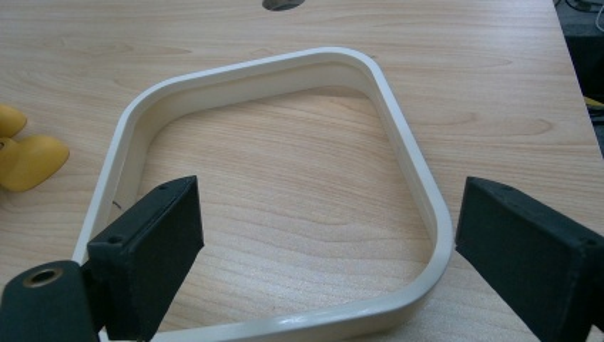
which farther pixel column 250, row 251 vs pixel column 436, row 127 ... pixel column 436, row 127
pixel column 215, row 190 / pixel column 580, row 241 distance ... 7 inches
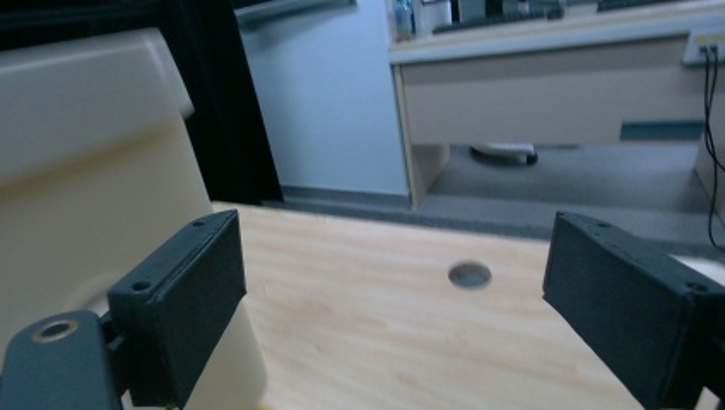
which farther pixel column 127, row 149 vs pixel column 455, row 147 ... pixel column 455, row 147
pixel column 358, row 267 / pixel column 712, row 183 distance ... 65 inches
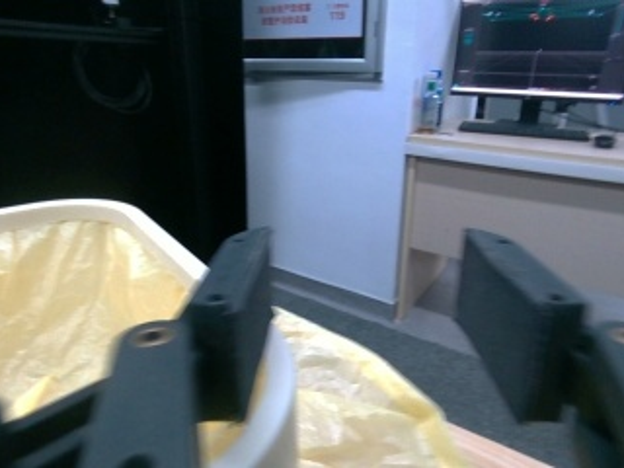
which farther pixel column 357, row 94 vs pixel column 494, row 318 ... pixel column 357, row 94
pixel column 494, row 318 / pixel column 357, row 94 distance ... 57 inches
